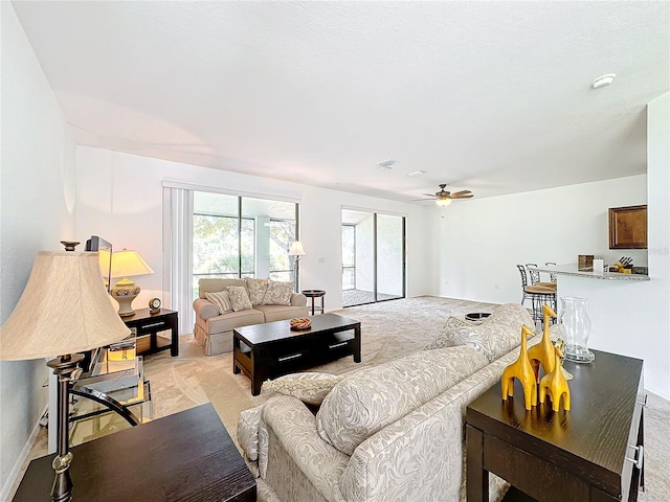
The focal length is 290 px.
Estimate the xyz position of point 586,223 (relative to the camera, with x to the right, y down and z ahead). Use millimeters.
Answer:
(4956, -546, 5699)

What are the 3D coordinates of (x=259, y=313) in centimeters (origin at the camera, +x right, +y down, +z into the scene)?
(-104, 85, 395)

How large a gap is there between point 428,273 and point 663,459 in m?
6.72

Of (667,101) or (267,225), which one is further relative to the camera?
(267,225)

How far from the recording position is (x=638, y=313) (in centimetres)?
292

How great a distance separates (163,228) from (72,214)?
41.2 inches

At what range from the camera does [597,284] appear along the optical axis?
3.31 m

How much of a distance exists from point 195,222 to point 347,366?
131 inches

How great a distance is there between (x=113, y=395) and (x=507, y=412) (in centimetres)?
219

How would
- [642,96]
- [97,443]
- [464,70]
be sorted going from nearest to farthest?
[97,443] → [464,70] → [642,96]

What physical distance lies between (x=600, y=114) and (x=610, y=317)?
213 cm

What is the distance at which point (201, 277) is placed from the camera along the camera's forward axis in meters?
4.84

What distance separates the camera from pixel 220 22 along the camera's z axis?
1677mm

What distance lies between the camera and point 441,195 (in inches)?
209

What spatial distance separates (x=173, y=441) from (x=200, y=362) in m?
2.49

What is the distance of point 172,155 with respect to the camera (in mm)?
4074

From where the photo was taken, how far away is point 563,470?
841 millimetres

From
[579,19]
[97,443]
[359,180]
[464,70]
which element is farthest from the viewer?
[359,180]

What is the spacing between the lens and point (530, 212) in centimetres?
648

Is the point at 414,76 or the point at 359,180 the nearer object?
the point at 414,76

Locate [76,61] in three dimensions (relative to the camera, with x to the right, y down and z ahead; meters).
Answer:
(-1.81, -1.33, 2.03)

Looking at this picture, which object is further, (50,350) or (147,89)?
(147,89)

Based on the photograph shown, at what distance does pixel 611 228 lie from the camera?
5098 millimetres
